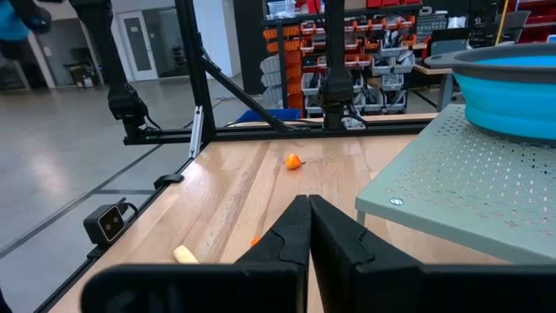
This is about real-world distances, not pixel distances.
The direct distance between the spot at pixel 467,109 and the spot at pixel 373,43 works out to 203.6 centimeters.
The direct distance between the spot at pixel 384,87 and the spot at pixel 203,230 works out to 210.2 centimeters.
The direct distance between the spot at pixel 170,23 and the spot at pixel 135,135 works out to 503.5 centimeters.
